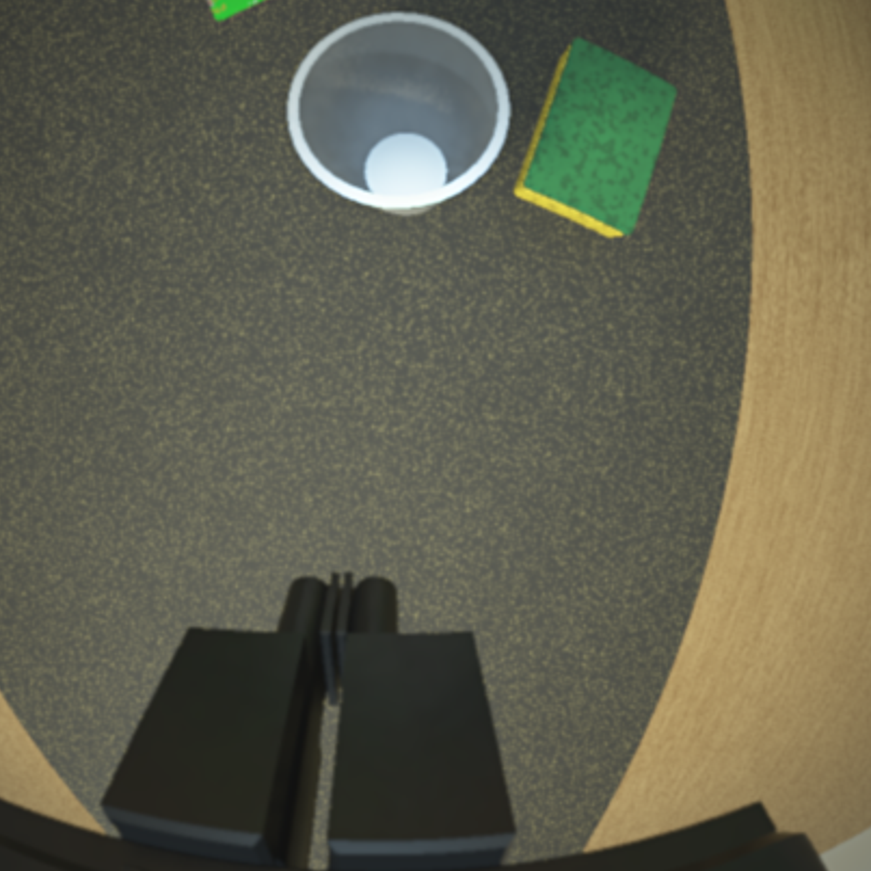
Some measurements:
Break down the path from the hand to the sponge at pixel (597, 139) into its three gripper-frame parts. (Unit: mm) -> right 108 millimeters / up 145 millimeters / forward 139 millimeters
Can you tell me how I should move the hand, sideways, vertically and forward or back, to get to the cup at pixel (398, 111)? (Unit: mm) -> right 14 millimeters / up 150 millimeters / forward 139 millimeters
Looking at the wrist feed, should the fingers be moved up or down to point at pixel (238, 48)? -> up
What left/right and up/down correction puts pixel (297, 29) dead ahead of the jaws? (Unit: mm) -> left 39 millimeters / up 219 millimeters
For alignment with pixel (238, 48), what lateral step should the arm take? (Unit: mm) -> left 72 millimeters
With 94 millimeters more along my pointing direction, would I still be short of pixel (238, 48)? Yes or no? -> yes
